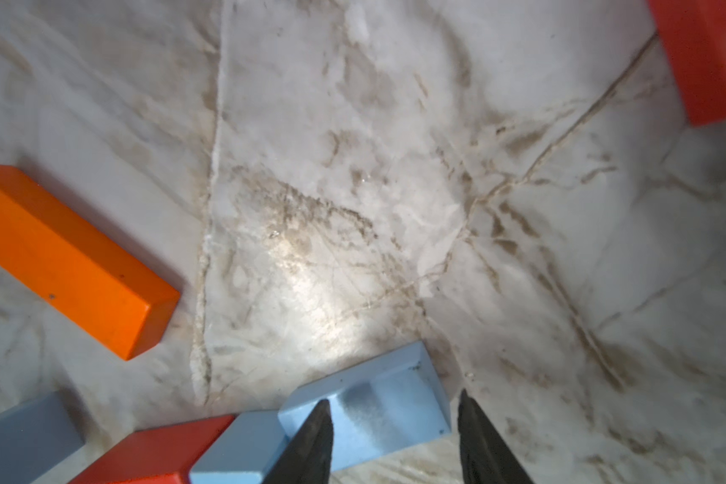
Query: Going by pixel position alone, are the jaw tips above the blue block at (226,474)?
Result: yes
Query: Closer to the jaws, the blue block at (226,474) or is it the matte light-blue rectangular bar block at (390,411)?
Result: matte light-blue rectangular bar block
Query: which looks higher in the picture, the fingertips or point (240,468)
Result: the fingertips
